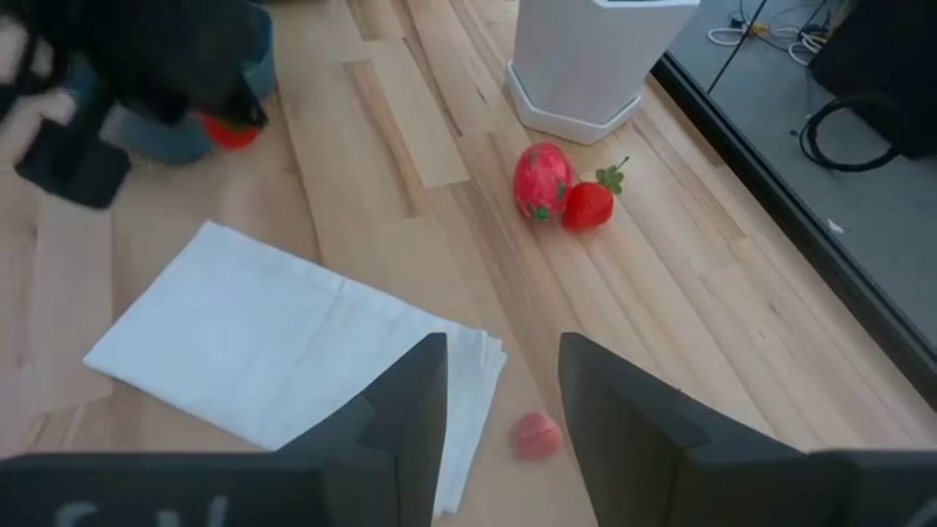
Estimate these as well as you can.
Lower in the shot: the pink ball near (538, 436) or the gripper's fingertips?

the pink ball near (538, 436)

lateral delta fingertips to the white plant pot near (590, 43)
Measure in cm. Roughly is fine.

right 8 cm

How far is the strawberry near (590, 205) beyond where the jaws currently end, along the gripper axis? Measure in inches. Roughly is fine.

~11 in

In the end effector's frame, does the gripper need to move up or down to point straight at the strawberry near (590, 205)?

down

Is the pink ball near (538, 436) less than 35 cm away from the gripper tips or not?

yep

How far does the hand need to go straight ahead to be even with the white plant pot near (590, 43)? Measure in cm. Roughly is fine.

~30 cm

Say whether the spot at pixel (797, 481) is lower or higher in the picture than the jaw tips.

lower

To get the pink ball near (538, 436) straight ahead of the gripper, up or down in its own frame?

down

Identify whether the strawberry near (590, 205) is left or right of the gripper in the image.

right

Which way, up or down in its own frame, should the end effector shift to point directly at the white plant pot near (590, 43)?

up

